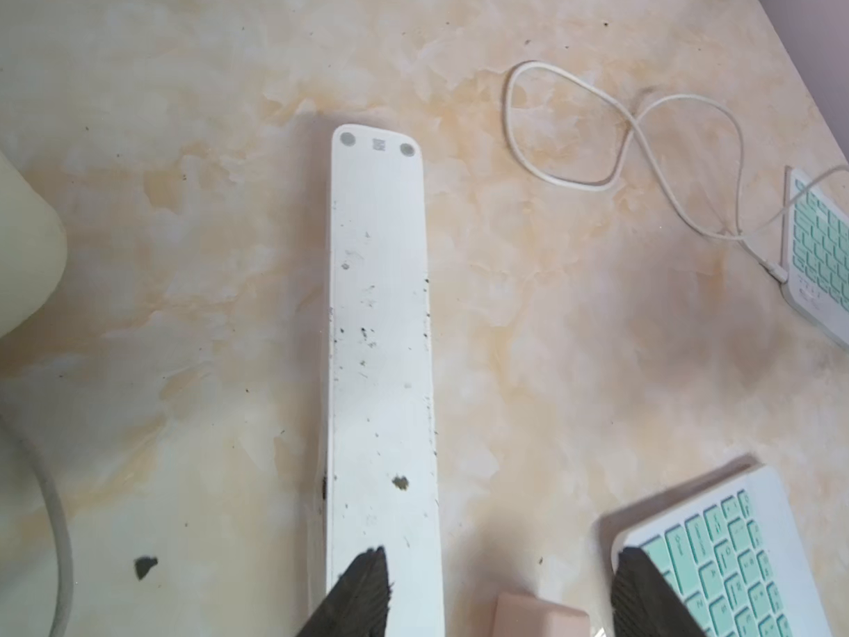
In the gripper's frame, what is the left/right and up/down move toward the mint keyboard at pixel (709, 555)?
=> 5 in right and 6 in down.
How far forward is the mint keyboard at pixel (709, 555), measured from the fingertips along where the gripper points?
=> 5 in.
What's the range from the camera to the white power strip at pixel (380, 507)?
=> 7 in.
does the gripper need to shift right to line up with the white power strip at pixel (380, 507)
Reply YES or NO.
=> NO.
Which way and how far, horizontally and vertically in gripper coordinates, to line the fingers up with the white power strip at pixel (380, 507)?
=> 2 in left and 2 in down.
